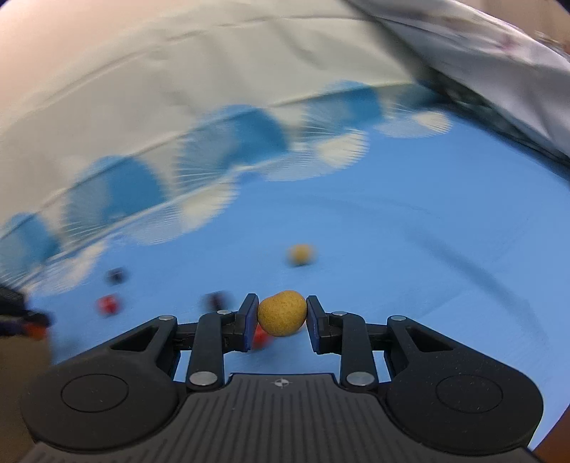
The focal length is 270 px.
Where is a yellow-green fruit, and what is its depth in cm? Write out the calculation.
Position in the image: (301, 254)
Opposite edges: (289, 254), (313, 254)
Size in pixels = 313 - 289 = 24 px
Physical size ≈ 3.0 cm
Depth = focal length × physical size / size in pixels = 270 × 3.0 / 24 = 33.8 cm
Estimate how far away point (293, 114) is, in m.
0.558
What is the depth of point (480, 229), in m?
0.286
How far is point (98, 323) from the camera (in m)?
0.323
